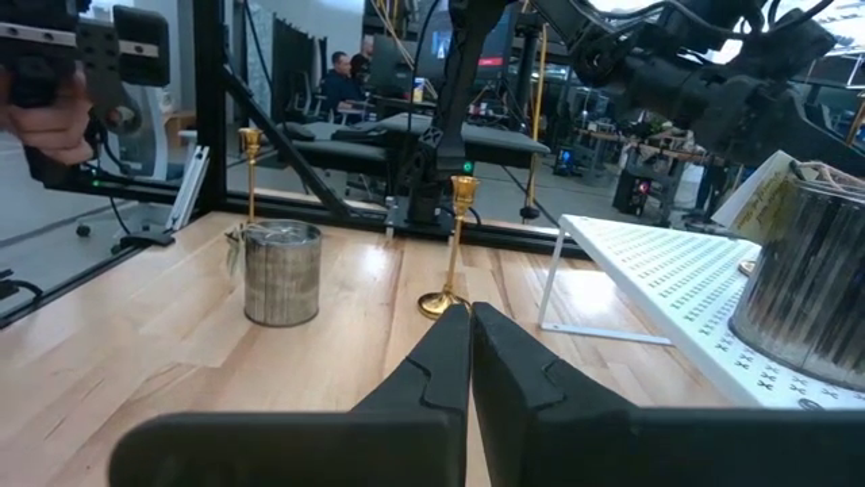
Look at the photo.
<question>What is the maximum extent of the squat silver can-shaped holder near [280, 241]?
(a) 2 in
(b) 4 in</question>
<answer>(b) 4 in</answer>
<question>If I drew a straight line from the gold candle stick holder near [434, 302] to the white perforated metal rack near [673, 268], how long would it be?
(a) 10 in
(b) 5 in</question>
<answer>(a) 10 in</answer>
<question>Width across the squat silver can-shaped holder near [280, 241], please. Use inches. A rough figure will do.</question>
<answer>3 in</answer>
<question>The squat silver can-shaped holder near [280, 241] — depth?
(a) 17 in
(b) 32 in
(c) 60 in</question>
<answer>(a) 17 in</answer>
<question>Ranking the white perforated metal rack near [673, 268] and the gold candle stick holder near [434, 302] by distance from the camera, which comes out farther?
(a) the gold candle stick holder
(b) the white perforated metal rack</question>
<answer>(a) the gold candle stick holder</answer>
